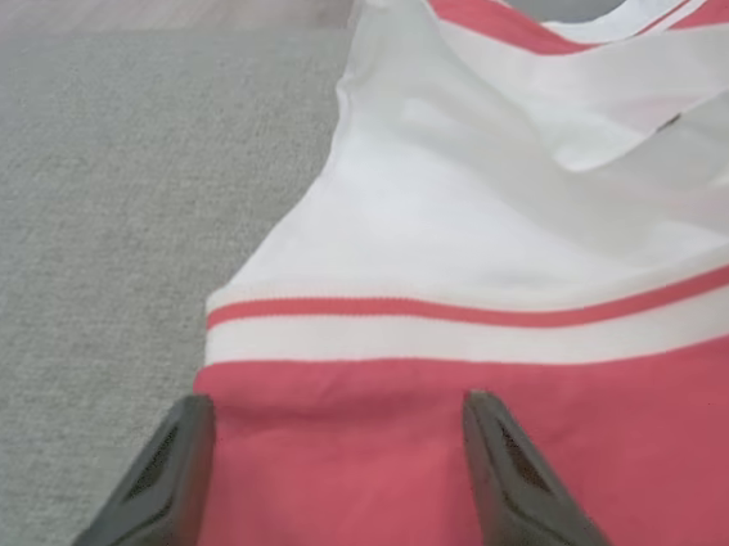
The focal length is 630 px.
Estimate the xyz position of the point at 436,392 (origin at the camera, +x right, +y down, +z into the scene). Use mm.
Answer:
(13, 22, 113)

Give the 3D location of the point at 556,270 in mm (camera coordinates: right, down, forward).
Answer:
(40, 0, 137)

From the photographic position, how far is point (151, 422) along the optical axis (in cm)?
12.8

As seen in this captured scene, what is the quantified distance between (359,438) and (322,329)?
0.87 inches

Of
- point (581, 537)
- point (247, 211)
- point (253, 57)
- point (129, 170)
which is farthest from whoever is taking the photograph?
point (253, 57)

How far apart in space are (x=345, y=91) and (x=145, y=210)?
0.067m

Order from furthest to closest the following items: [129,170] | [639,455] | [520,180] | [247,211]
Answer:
[129,170] > [247,211] > [520,180] > [639,455]

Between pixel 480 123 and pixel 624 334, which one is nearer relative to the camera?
pixel 624 334

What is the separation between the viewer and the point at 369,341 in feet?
0.388

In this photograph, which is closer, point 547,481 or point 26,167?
point 547,481

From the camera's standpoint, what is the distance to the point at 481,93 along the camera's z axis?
0.536 feet

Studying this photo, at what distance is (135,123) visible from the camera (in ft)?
0.758

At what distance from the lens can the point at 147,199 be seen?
0.627 ft

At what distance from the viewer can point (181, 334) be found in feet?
0.479

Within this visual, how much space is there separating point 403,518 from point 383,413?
20 mm

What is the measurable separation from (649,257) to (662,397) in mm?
33

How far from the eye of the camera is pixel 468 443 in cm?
9.7

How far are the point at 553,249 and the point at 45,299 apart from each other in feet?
0.408

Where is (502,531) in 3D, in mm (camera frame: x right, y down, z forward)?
(18, 34, 80)

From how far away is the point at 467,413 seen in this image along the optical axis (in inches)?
3.89

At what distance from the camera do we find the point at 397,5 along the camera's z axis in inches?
6.73

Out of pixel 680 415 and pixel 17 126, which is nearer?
pixel 680 415

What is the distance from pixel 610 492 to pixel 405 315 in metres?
0.049
